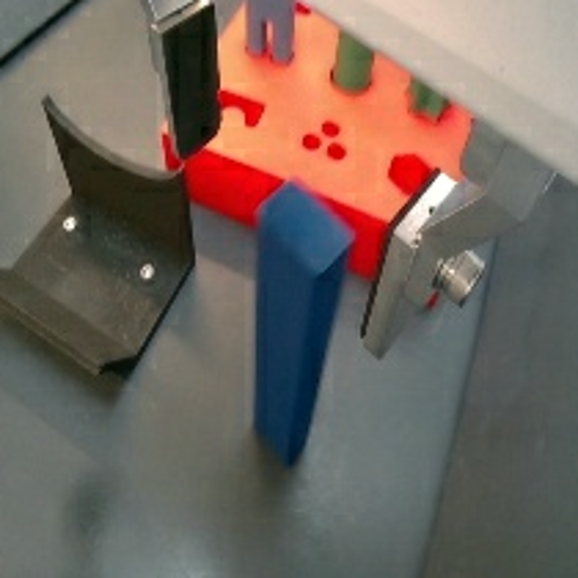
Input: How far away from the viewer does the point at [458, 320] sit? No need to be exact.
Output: 33 centimeters
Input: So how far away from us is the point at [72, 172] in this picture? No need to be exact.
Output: 33 centimeters
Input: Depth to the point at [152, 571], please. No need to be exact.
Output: 23 centimeters
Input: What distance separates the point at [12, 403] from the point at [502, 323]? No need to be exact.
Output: 34 centimeters
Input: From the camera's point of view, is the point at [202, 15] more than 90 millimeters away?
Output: yes
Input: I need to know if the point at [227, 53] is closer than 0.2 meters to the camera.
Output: no
